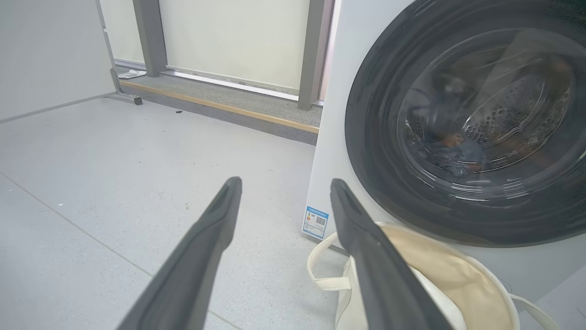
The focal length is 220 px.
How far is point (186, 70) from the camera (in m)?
1.469
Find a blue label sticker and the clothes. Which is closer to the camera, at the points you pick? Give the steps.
Blue label sticker: at (316, 222), depth ≈ 61.2 cm
Clothes: at (451, 153), depth ≈ 46.8 cm
Depths: 46.8 < 61.2
Closer: clothes
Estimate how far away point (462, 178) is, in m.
0.459
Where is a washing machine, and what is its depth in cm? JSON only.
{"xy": [336, 114], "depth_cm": 45.2}
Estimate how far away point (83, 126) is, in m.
1.005
